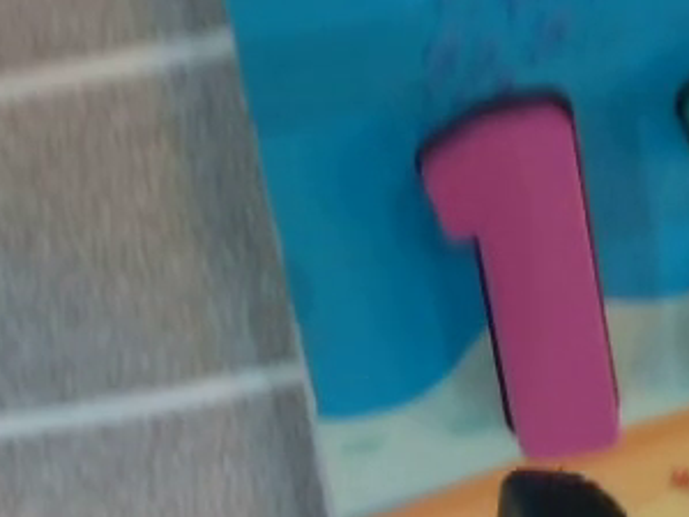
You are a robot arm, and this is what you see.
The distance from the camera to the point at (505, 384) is 6 in.
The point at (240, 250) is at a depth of 6 in.
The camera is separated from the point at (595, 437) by 6 in.
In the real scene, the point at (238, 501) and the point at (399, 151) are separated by 2 in, point to point.
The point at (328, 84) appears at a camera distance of 6 in.
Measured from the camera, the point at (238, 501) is 7 in away.
